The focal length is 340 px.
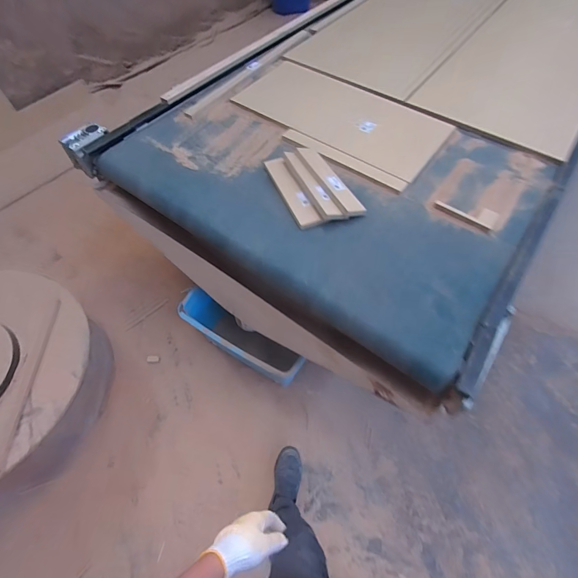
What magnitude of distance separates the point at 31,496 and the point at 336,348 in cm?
123.3

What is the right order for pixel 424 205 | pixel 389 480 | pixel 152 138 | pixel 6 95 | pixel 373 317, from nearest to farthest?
pixel 373 317, pixel 424 205, pixel 152 138, pixel 389 480, pixel 6 95

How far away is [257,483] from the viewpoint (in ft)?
4.217

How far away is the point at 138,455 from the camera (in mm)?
1316

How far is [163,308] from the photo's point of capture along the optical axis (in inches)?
64.21

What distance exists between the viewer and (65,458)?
126.3 centimetres

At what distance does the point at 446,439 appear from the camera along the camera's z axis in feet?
4.322

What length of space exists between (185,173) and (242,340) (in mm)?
695

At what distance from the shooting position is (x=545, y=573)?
3.711 ft

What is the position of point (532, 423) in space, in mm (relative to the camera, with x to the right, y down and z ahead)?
(988, 545, 1370)

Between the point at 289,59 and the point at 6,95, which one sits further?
the point at 6,95

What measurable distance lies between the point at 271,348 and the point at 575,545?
1.263 meters

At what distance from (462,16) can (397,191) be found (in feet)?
3.273

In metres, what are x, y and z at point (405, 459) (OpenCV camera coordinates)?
(0.453, 0.661, 1.311)

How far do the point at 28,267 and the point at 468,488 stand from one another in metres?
2.196

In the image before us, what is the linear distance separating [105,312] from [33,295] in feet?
1.207

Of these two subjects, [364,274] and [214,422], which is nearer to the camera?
[364,274]

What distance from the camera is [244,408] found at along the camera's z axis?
1.427 metres

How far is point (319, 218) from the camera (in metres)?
0.959

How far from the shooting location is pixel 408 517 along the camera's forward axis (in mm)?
1221

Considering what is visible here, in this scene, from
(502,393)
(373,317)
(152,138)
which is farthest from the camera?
(502,393)

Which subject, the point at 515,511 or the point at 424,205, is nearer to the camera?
the point at 424,205

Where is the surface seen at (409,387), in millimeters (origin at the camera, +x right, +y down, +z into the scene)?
(303, 248, 847)
